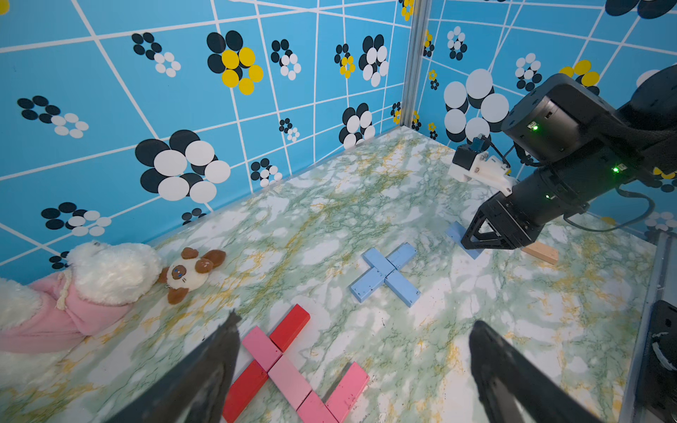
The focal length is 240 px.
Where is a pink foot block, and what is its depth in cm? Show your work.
Location: (257, 342)
Endpoints: (248, 333), (274, 363)
Apparent span = sqrt((274 - 248)^2 + (363 - 333)^2) = 40 px
Actual span ≈ 6.1 cm
Depth = focal length * actual span / apparent span = 240 * 6.1 / 40 = 36.6 cm
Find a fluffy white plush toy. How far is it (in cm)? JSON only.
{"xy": [109, 272], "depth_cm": 33.5}
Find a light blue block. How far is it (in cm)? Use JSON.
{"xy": [398, 284], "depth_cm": 42.7}
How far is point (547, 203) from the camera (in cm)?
27.3
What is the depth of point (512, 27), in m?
0.61
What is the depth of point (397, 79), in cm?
84.6
